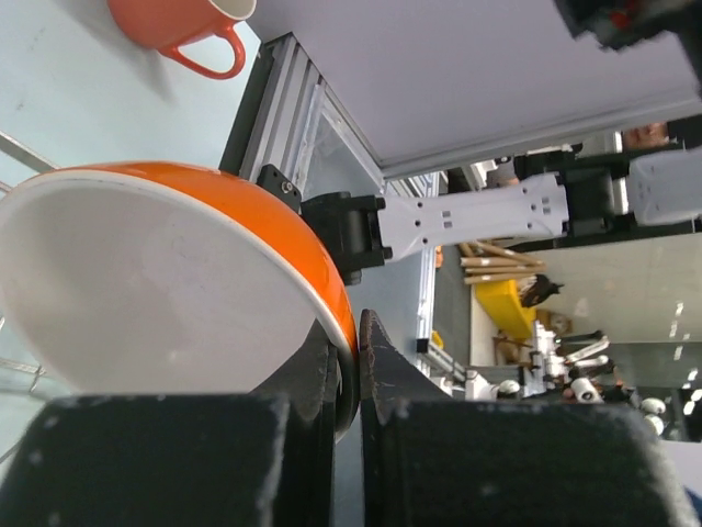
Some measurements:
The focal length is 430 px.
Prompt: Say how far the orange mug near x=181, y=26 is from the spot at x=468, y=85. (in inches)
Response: 16.8 in.

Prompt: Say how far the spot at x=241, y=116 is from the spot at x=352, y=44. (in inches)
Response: 8.1 in.

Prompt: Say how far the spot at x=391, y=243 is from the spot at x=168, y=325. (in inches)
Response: 10.4 in.

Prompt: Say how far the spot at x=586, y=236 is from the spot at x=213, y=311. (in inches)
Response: 15.5 in.

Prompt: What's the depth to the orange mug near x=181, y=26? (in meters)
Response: 0.343 m.

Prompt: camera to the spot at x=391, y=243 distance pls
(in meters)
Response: 0.403 m.

